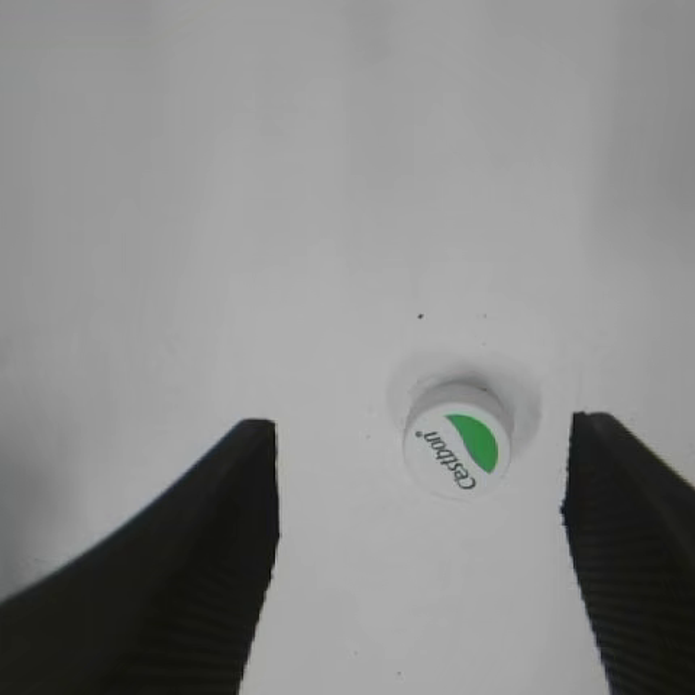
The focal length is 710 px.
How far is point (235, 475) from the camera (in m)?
0.10
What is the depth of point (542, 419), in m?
0.21
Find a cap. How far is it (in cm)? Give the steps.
Location: (455, 448)
Endpoints: (458, 380), (458, 498)
Span in the image = 498 - 380 = 118 px
Real span ~ 3.4 cm
Distance from the camera = focal length * real span / span in the image = 710 * 3.4 / 118 = 20.5 cm
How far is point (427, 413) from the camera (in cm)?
20.0
